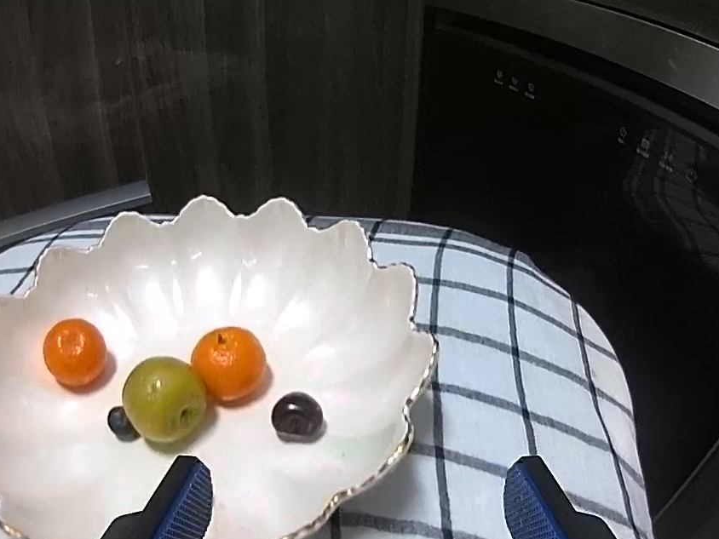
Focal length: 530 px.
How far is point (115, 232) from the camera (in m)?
0.36
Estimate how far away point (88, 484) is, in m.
0.26
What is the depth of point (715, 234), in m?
0.37
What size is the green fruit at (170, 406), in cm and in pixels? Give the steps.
Actual size ≈ 4.9 cm
Edge pixels: (137, 365), (192, 434)
Apparent size = √((192 − 137)² + (434 − 365)²) = 88 px
